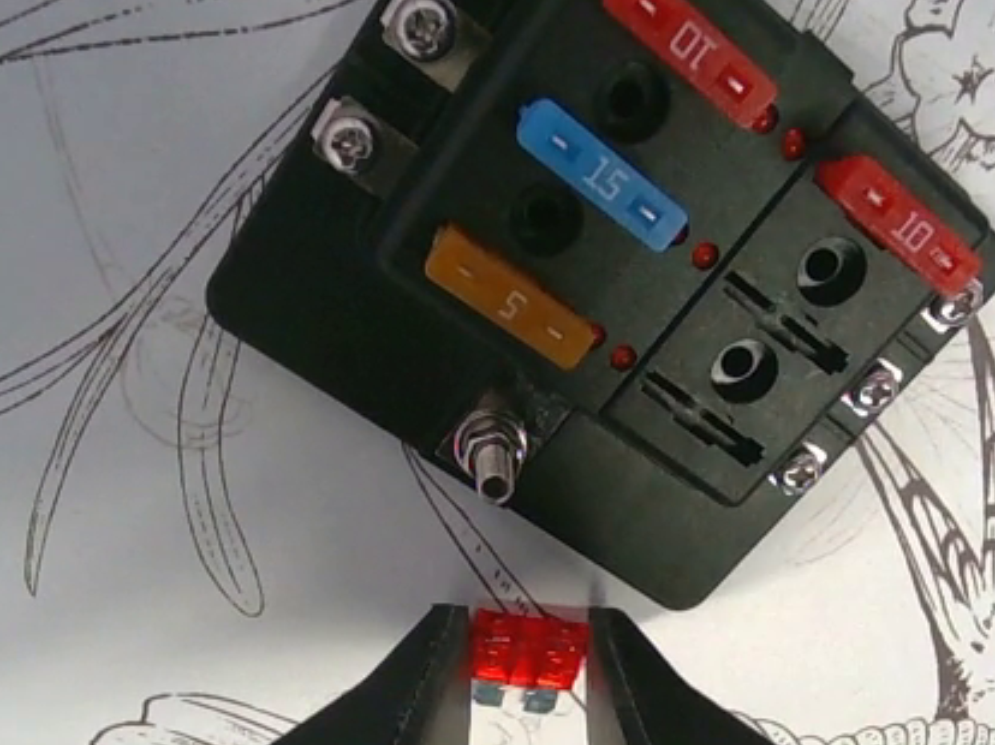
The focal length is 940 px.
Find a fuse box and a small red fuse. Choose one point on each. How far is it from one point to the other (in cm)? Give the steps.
Fuse box: pixel (587, 229), depth ≈ 10.2 cm
Small red fuse: pixel (517, 650), depth ≈ 14.9 cm
Gap across the image ≈ 5.3 cm
Depth gap = 14.9 - 10.2 = 4.7 cm
Straight-line distance = sqrt(gap across the image^2 + depth gap^2) = sqrt(5.3^2 + 4.7^2) = 7.1 cm
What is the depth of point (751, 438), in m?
0.119
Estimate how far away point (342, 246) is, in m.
0.118
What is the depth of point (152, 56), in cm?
11.2
